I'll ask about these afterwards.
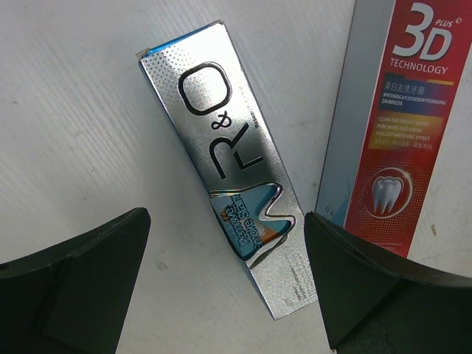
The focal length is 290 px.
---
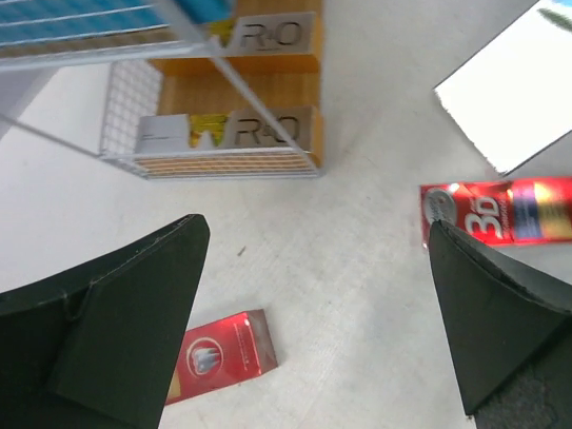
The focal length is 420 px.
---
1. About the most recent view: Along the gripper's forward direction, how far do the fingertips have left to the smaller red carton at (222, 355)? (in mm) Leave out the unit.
25
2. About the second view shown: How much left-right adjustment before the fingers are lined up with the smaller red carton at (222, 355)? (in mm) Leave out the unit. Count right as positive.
-88
